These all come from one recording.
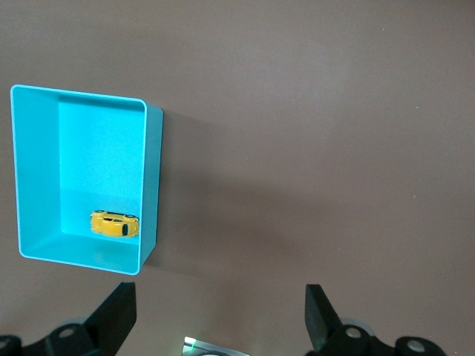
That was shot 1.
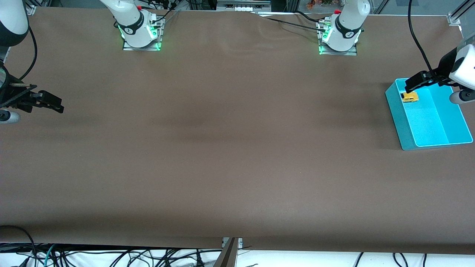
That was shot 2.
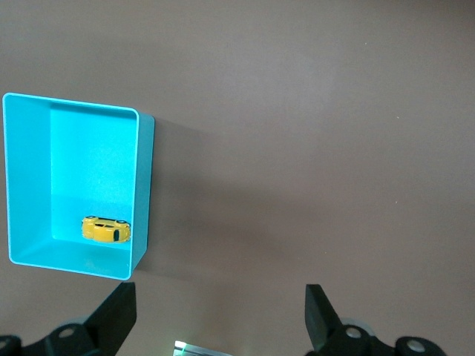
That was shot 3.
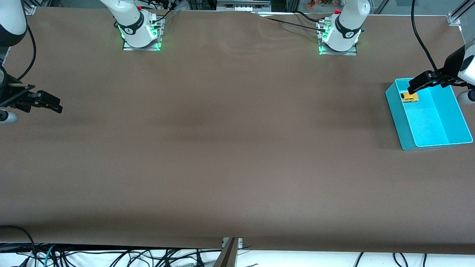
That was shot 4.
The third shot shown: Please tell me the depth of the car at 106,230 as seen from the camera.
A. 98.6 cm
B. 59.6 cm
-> B
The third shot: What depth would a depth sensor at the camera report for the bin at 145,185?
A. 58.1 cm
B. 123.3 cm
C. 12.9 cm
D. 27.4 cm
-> A
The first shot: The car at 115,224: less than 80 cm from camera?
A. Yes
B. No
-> A
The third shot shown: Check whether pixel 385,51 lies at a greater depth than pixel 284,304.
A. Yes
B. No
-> B
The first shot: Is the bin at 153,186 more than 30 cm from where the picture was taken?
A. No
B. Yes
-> B
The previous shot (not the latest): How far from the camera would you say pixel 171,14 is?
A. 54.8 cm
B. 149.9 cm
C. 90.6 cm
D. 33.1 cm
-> A
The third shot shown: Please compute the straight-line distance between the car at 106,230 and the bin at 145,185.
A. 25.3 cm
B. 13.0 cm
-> B
